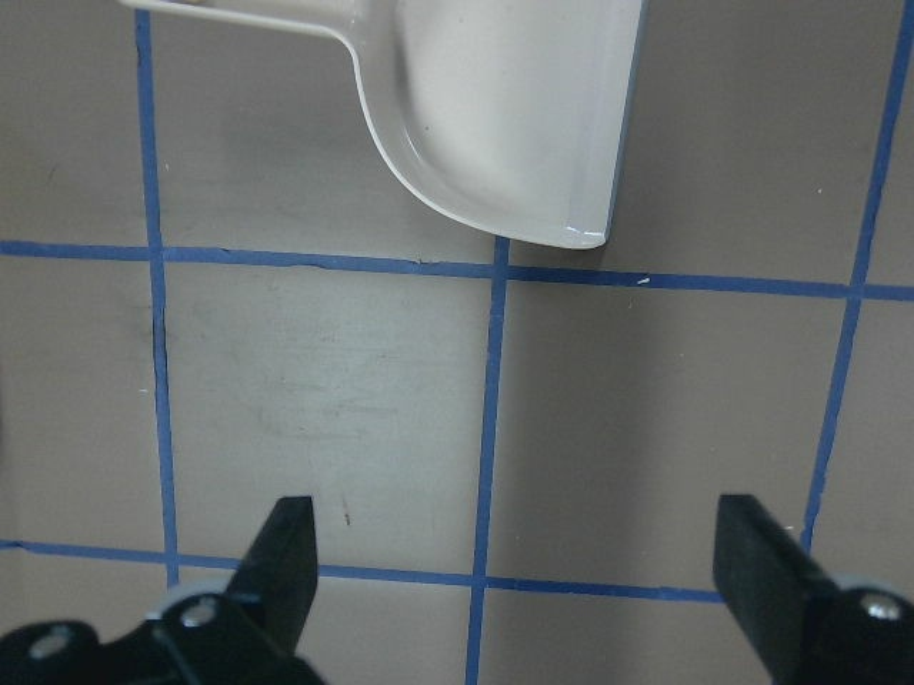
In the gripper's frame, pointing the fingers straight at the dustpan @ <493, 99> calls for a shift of 0.3 centimetres left and 13.4 centimetres up.
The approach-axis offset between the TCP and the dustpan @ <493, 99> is 30.2 centimetres.
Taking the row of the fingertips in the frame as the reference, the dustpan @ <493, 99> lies above it.
